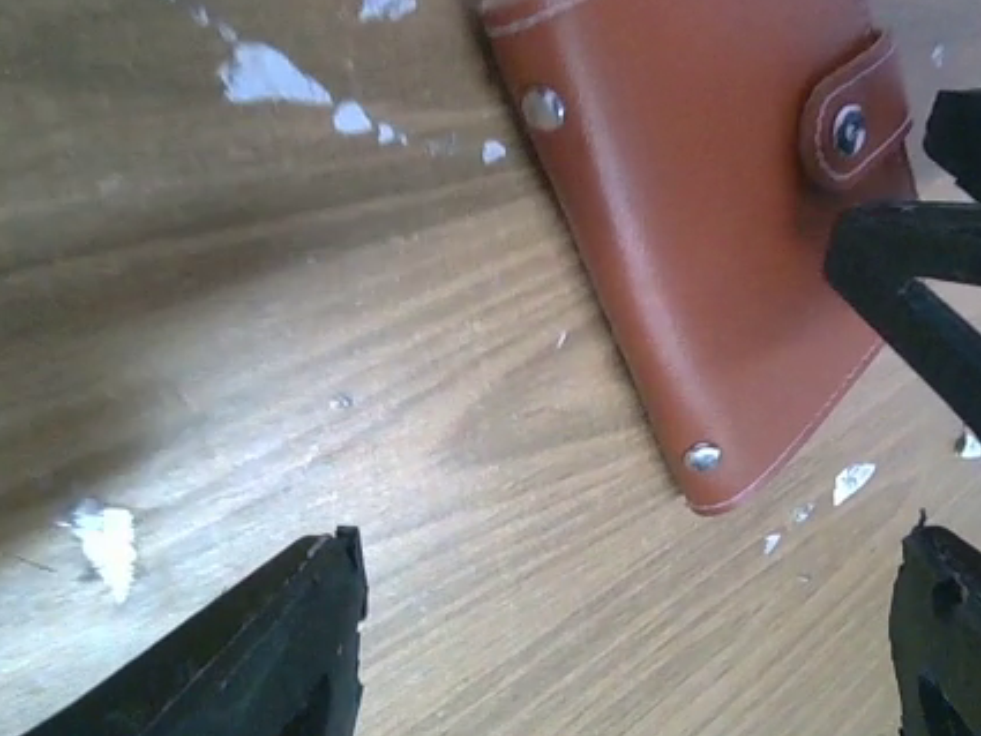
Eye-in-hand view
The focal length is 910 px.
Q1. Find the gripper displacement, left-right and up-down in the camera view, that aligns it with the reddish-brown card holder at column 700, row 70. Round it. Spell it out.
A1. one centimetre to the right, then four centimetres up

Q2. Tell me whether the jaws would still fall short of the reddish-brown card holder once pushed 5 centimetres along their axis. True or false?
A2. true

